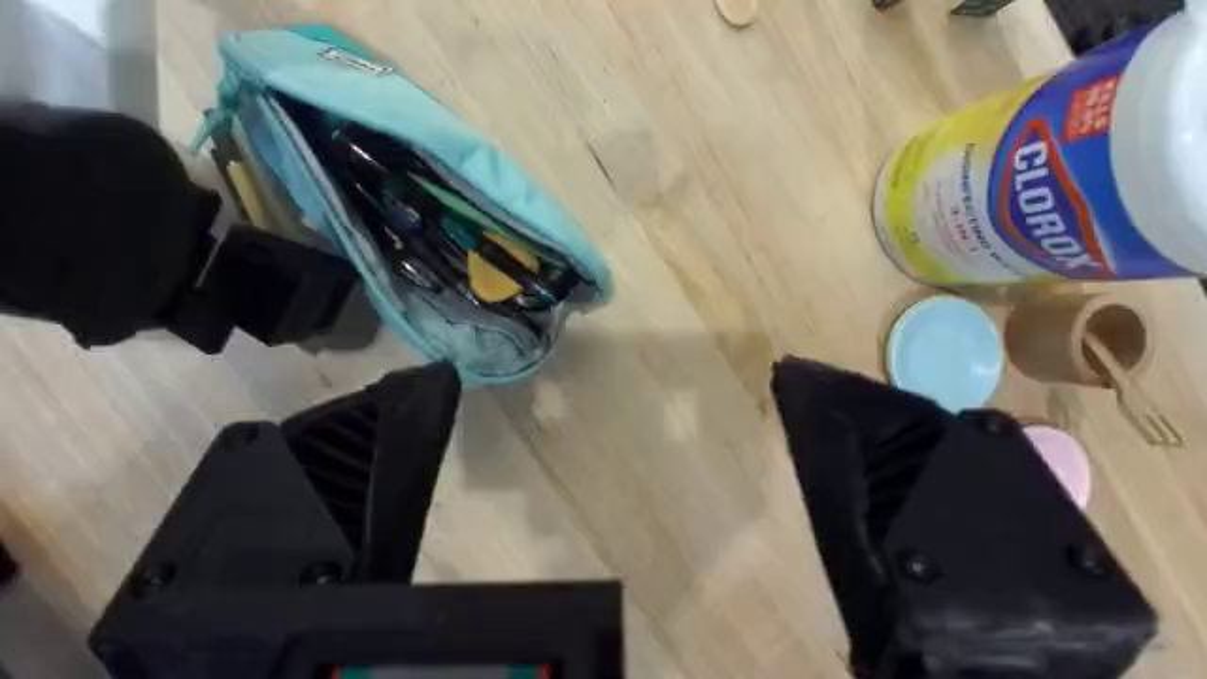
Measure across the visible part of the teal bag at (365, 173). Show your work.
Actual size ≈ 21.1 cm
Endpoints: (221, 56), (557, 330)
Size in the image = √((557 - 221)² + (330 - 56)²) = 434 px
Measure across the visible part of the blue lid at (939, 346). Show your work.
Actual size ≈ 7.9 cm
Endpoints: (893, 326), (1002, 374)
Size in the image = √((1002 - 893)² + (374 - 326)²) = 119 px
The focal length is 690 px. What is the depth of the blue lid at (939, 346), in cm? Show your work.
Distance from the camera = focal length · actual size / size in the image = 690 · 7.9 / 119 = 45.8 cm
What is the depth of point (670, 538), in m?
0.443
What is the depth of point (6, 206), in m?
0.181
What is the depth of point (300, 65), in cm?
33.5
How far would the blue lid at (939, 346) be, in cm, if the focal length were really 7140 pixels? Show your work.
Distance from the camera = focal length · actual size / size in the image = 7140 · 7.9 / 119 = 474.0 cm
